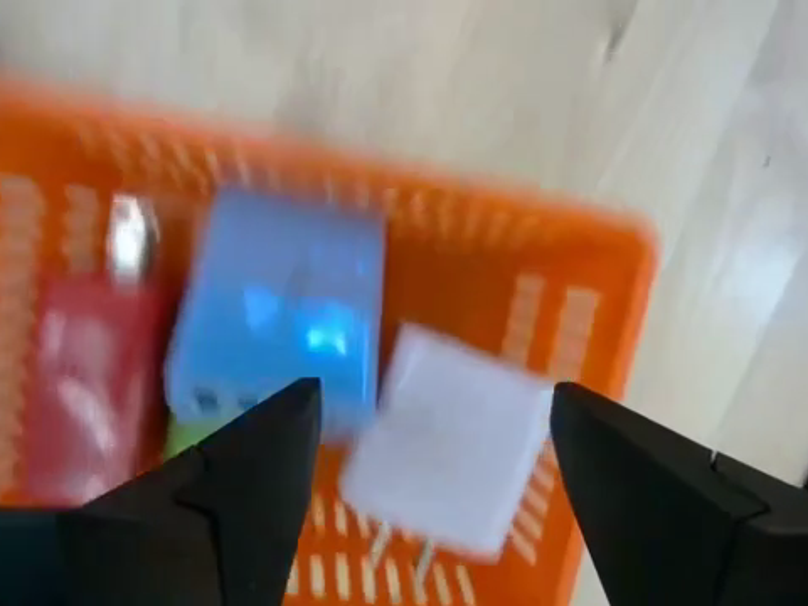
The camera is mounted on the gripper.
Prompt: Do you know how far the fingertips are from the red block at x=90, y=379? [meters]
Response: 0.08 m

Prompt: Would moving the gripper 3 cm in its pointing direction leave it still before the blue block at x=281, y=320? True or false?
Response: false

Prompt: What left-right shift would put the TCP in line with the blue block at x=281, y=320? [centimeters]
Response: left 3 cm

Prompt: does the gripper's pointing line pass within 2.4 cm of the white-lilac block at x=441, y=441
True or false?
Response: true

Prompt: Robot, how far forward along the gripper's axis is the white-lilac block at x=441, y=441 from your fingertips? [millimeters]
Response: 6 mm

